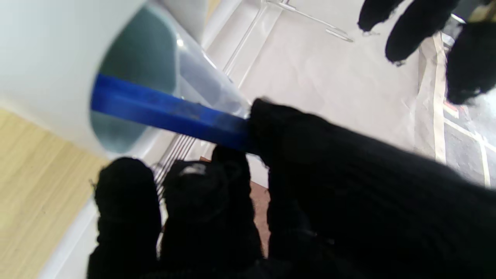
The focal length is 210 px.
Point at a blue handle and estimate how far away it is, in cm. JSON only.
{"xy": [124, 100], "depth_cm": 8.5}
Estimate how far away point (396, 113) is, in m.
0.589
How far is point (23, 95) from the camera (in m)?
0.070
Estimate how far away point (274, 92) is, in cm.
53.0
